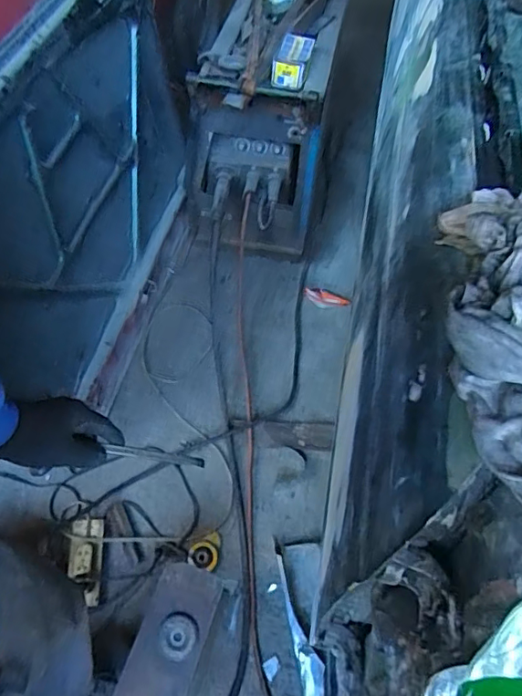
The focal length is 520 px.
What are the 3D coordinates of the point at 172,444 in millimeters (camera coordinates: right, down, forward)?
(-256, 276, 1479)

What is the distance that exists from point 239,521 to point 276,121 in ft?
3.37

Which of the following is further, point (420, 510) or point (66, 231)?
point (66, 231)

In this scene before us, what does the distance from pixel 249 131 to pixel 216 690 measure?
134.9 cm

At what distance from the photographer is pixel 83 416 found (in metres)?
0.61

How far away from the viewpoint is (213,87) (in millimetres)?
1217

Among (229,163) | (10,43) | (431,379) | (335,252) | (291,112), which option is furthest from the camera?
(335,252)

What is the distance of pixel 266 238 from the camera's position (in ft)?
5.74

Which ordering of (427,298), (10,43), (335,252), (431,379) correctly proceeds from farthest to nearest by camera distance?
(335,252) → (10,43) → (427,298) → (431,379)

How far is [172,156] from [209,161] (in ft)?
1.03

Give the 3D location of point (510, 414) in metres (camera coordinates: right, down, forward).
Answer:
(0.147, 0.039, 0.324)

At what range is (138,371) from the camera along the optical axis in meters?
1.60

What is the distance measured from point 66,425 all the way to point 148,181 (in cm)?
140.1

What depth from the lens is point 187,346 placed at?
1638 millimetres

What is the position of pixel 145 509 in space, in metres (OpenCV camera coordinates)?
(-0.312, 0.431, 1.378)

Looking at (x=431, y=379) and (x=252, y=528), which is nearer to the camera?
(x=431, y=379)

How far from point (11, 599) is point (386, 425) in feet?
1.47

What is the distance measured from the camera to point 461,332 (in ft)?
1.13

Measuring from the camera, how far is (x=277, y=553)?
1.32 metres

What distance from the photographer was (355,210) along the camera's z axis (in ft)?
6.42

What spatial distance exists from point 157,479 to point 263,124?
0.98 meters

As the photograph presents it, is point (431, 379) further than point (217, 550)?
No

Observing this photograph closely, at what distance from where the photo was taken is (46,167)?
1.21m
